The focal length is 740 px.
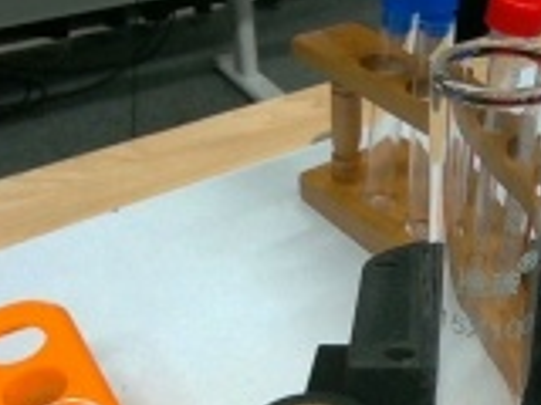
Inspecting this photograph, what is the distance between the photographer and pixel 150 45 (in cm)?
217.6

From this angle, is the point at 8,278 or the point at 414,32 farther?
the point at 8,278

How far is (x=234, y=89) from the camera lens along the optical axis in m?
1.932

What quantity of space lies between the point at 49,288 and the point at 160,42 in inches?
75.49

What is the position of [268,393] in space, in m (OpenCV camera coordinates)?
(0.000, 0.072, 0.278)

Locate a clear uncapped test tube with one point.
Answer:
(495,214)

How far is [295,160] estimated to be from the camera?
1.371ft

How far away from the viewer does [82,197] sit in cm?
43.8

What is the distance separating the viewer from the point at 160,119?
1.823 m

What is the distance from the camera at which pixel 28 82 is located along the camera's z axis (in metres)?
1.981

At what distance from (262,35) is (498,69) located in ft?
7.298

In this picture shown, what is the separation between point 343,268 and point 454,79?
275 mm

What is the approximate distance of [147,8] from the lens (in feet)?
7.455

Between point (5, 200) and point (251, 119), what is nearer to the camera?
point (5, 200)

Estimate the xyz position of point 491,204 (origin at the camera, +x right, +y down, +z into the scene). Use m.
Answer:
(0.021, 0.000, 0.067)

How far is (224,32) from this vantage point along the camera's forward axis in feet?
7.309

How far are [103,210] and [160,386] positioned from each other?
0.161 m

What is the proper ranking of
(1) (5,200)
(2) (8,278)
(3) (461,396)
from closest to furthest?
(3) (461,396)
(2) (8,278)
(1) (5,200)
